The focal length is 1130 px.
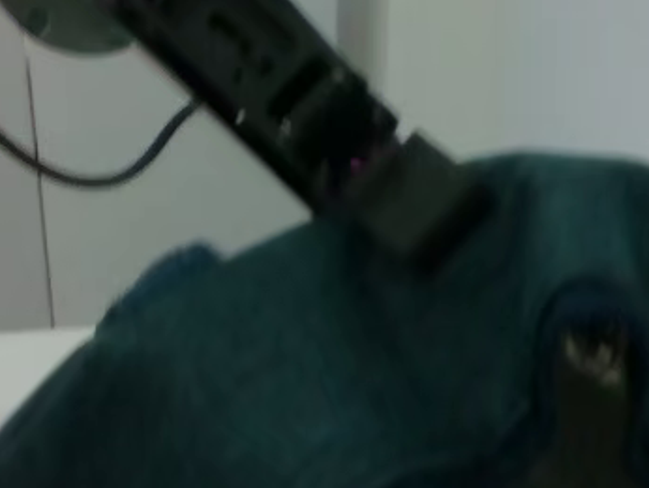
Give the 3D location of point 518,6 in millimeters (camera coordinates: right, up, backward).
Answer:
(145, 177, -854)

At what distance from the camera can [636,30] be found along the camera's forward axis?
67.6cm

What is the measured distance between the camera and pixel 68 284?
58.66 inches

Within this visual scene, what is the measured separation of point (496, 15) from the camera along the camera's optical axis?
2.953ft

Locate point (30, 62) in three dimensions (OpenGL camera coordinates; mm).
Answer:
(-349, 215, -1369)

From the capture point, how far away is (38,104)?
138.9cm

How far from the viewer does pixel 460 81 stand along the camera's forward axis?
0.99m

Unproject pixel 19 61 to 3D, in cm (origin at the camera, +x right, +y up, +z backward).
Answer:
(-36.1, 21.7, -136.4)

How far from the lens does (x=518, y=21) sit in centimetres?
85.5

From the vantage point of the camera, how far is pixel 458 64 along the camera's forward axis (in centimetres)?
99.8

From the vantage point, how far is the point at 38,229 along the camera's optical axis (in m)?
1.45

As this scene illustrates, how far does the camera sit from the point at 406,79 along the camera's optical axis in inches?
45.59
